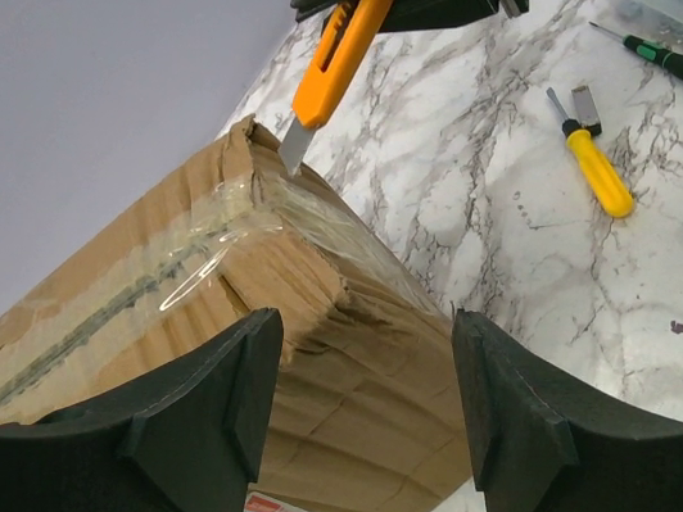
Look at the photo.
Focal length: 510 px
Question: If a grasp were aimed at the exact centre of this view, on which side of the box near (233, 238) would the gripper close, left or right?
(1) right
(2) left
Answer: (1) right

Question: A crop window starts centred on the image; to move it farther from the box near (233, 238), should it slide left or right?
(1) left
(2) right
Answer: (2) right

